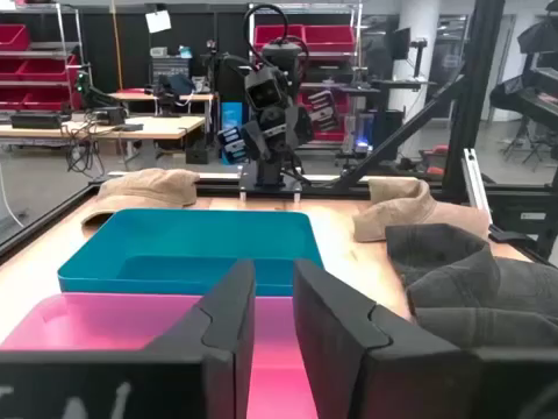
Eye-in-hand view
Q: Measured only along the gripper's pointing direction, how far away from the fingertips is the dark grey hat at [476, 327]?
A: Approximately 6.7 in.
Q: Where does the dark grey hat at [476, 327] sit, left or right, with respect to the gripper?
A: Right, that's it.
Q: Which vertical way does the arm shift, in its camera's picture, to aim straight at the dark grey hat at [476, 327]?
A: Needs to go down.
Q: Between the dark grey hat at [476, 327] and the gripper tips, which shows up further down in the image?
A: The dark grey hat at [476, 327] is further down in the image.
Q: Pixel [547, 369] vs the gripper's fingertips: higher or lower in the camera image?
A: In the camera image, pixel [547, 369] appears lower than the gripper's fingertips.
